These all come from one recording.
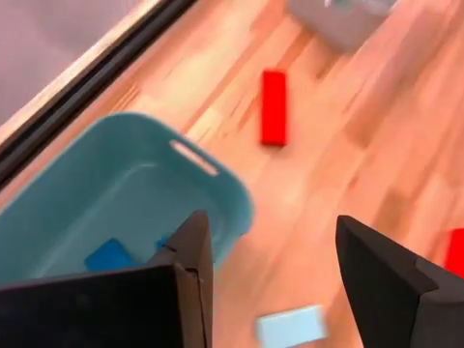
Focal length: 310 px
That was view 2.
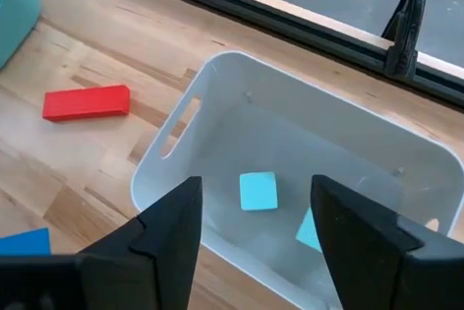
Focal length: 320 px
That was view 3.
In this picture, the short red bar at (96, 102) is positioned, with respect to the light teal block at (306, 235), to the left.
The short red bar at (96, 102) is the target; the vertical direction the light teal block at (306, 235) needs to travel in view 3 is up.
